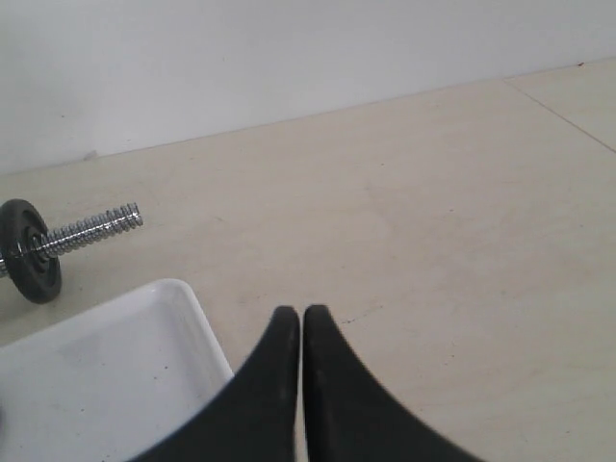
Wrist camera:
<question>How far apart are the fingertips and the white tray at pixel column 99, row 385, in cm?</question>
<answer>Approx. 28 centimeters</answer>
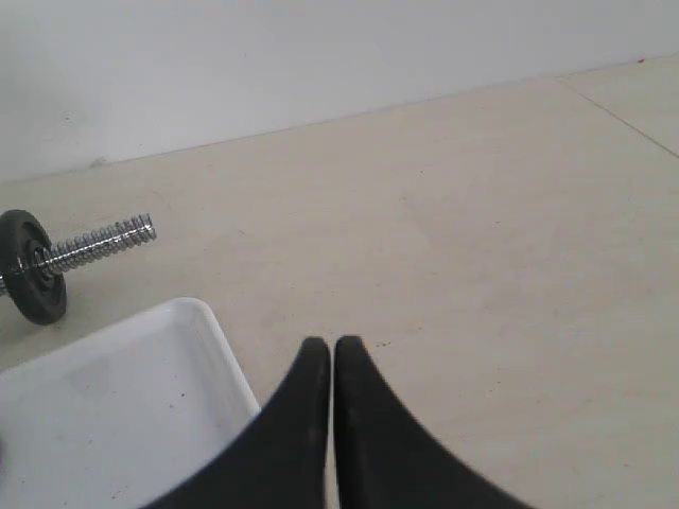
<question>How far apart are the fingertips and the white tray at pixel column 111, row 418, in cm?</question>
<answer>Approx. 28 centimeters</answer>
